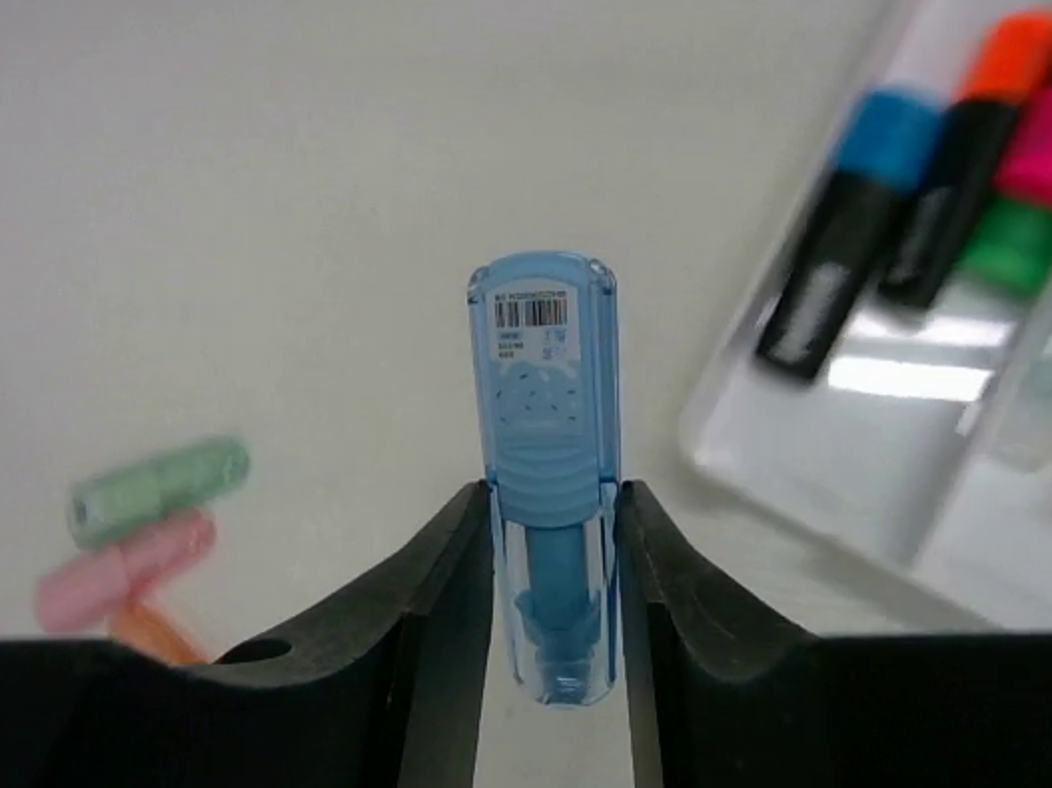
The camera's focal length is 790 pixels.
Query: Compared with the right side of the image, does the left side show less or more of the pink tube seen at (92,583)?
1: more
2: less
Result: 1
Query: Should someone behind the camera, looking the same way, grab the pink tube with their left or right hand if they want to reach across their body?
1: right
2: left
Result: 1
